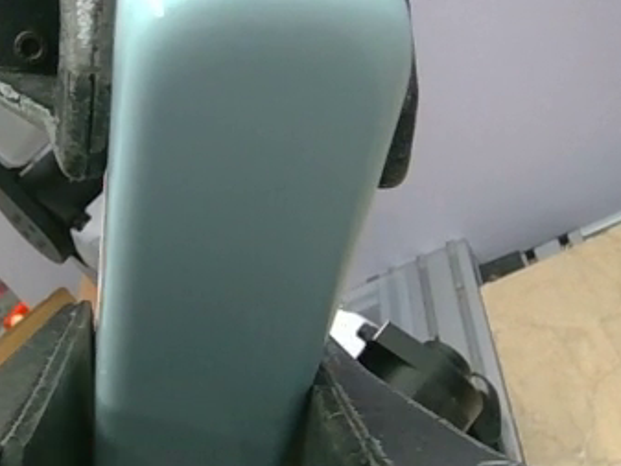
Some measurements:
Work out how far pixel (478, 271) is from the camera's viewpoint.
735 millimeters
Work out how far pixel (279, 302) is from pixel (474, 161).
641 millimeters
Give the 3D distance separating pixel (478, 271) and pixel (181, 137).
677 millimeters
